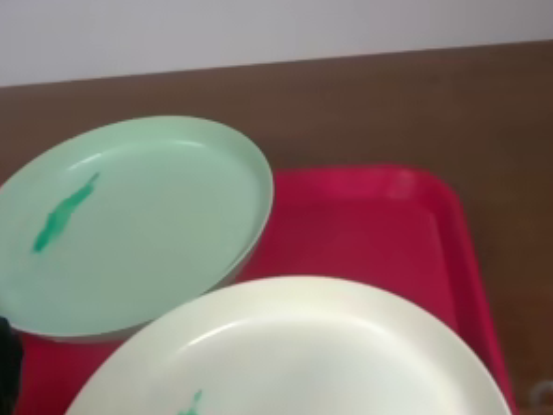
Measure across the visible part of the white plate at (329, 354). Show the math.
Real span ≈ 17.3 cm
Edge pixels: (98, 372), (488, 372)
Apparent span = 488 − 98 = 390 px
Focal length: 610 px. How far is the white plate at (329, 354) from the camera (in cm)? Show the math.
Depth = focal length × real span / apparent span = 610 × 17.3 / 390 = 27.1 cm
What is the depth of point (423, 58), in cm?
59.5
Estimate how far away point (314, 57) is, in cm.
61.8
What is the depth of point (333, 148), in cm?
46.7
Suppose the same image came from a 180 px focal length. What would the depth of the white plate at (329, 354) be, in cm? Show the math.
Depth = focal length × real span / apparent span = 180 × 17.3 / 390 = 8.0 cm
